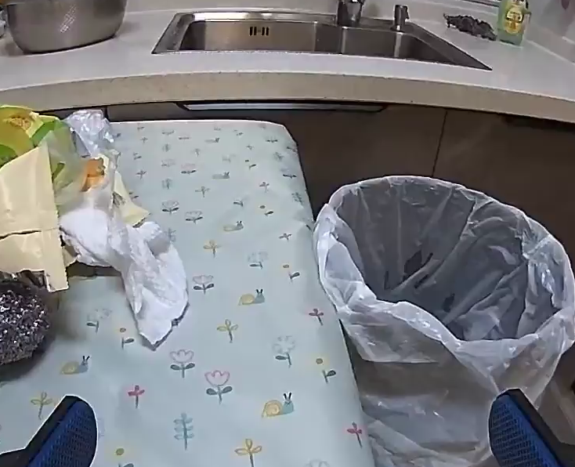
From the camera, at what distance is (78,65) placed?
66.8 cm

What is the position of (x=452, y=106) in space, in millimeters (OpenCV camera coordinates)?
(249, -196, 693)

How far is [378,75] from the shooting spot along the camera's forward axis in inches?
26.03

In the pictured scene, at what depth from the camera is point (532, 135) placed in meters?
0.753

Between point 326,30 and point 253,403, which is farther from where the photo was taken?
point 326,30

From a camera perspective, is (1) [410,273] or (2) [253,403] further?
(1) [410,273]

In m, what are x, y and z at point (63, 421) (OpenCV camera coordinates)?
(-0.049, 0.040, 0.092)

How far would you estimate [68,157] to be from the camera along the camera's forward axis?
37.8cm

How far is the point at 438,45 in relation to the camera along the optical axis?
3.096 feet

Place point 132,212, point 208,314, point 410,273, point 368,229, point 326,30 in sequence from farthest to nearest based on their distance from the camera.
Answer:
point 326,30 > point 410,273 > point 368,229 > point 132,212 > point 208,314

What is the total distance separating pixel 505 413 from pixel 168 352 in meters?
0.252

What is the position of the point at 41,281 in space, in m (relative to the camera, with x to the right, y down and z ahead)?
(-0.162, 0.030, 0.289)

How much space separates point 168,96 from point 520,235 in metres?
0.480

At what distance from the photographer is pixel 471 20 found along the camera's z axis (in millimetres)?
1079

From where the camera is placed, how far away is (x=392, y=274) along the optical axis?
590 millimetres

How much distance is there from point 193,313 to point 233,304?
0.031 metres

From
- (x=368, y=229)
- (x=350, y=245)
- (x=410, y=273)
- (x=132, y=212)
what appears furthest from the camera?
(x=410, y=273)

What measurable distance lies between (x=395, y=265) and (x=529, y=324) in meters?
0.188

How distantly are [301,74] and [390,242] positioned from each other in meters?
0.265

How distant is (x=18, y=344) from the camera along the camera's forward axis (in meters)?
0.273

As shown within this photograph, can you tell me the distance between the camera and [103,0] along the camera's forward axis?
0.747 m

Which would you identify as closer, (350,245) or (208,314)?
(208,314)

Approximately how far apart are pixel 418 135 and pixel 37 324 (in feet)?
2.022
